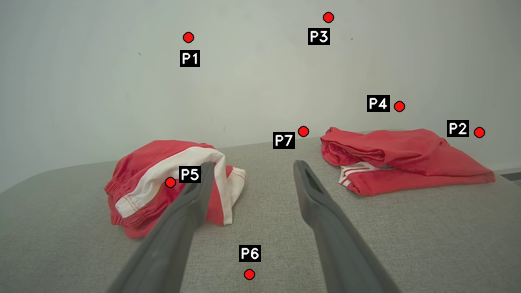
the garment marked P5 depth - 22.8 cm
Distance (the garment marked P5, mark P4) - 63.3 cm
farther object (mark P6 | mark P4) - mark P4
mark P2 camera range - 58.4 cm
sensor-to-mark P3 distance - 48.3 cm
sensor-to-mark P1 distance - 51.1 cm
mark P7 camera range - 61.0 cm
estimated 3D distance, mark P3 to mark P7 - 29.5 cm
